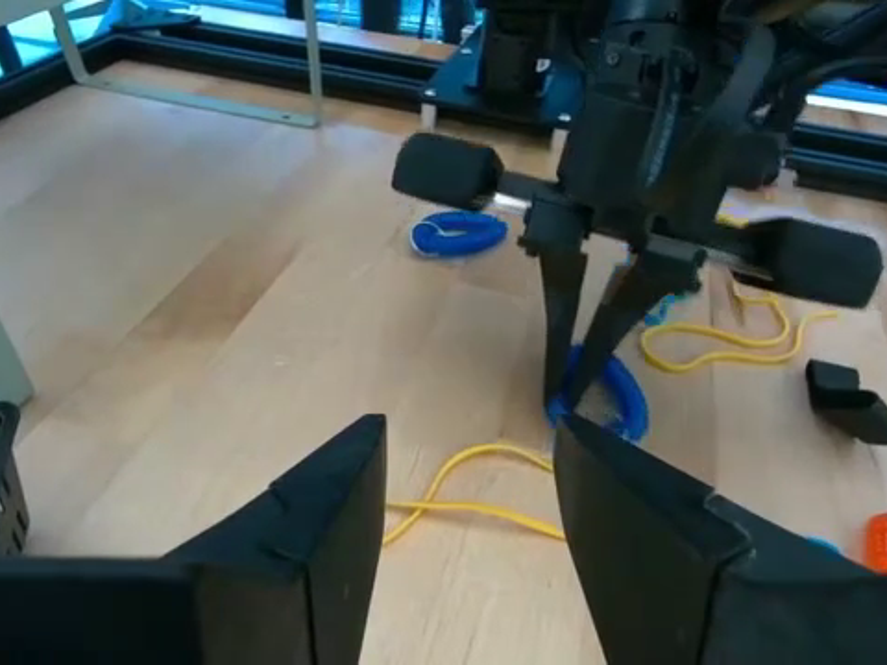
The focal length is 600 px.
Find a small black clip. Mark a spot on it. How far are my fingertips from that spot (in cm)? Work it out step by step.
Where the fingertips would meet: at (469, 443), depth ~ 11.0 cm
Small black clip: at (845, 405), depth ~ 26.4 cm
Ahead = object depth - fingertip depth = 26.4 - 11.0 = 15.4 cm
Right of the fingertips ~ 18.2 cm
Down from the fingertips ~ 1.1 cm
Total distance = sqrt(ahead**2 + right**2 + down**2) = sqrt(15.4**2 + 18.2**2 + 1.1**2) = 23.9 cm
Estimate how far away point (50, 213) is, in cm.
37.2
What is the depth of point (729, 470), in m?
0.255
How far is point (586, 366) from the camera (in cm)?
25.7
